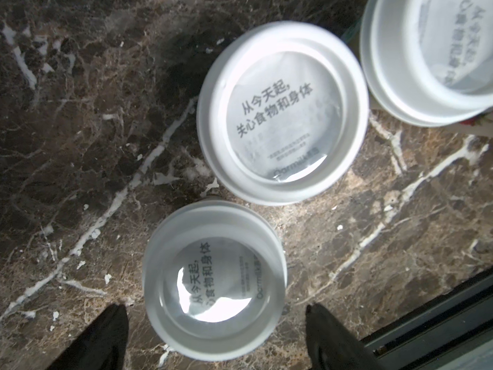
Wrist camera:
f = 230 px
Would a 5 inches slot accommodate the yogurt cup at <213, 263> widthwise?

Yes

